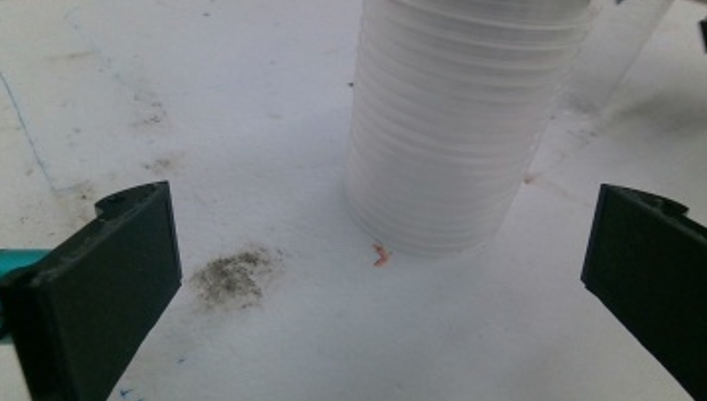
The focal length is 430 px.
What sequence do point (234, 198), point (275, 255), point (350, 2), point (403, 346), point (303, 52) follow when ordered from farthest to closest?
point (350, 2)
point (303, 52)
point (234, 198)
point (275, 255)
point (403, 346)

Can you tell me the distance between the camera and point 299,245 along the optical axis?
0.547 feet

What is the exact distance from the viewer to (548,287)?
0.164 meters

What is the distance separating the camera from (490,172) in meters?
0.147

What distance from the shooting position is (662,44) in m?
0.387

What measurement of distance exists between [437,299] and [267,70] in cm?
18.9

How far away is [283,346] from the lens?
13.5 centimetres

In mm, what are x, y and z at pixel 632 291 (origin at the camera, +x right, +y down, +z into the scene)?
(56, 18, 87)

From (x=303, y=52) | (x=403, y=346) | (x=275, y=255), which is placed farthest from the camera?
(x=303, y=52)

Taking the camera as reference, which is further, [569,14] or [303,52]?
[303,52]

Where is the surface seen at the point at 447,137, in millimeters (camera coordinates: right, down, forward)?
(30, -20, 137)

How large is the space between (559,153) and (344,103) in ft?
0.401

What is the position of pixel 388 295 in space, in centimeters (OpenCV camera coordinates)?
(1.2, 3.4, 15.4)

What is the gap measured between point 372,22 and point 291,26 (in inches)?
8.65

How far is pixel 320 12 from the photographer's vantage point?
36.1 centimetres

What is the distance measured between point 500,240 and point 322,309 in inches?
3.21

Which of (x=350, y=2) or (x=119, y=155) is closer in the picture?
(x=119, y=155)

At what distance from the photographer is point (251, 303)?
146 mm

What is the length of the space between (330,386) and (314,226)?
0.066m

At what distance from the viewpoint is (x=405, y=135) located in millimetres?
142

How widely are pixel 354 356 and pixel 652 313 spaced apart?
0.082 meters

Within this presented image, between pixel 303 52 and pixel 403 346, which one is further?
pixel 303 52

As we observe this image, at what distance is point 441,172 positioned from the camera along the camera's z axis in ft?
0.477
